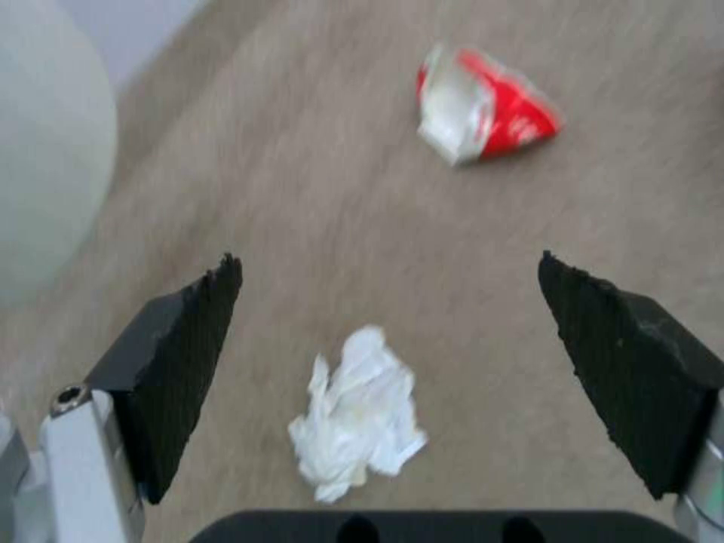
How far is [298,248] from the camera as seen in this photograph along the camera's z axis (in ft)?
1.369

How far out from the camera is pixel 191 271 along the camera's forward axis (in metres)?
0.441

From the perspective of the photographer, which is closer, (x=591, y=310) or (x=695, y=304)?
(x=591, y=310)

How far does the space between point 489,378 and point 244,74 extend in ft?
1.691

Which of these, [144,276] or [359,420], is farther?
[144,276]

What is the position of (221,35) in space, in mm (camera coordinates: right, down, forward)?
(-261, -321, 670)

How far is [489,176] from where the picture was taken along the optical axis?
0.397 m

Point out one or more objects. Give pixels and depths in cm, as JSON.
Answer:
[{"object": "tissue", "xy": [354, 415], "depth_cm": 30.6}]

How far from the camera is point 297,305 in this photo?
38.6cm

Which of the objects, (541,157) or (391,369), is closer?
(391,369)

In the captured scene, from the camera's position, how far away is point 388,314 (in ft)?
1.167

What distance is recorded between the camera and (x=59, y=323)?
460 millimetres

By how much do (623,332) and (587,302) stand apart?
0.014 metres

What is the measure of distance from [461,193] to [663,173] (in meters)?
0.187

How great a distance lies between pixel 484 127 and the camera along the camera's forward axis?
0.380m

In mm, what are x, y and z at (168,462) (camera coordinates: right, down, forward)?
(-43, 32, 81)

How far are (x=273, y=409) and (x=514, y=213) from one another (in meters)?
0.277

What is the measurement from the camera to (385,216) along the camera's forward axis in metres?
0.406
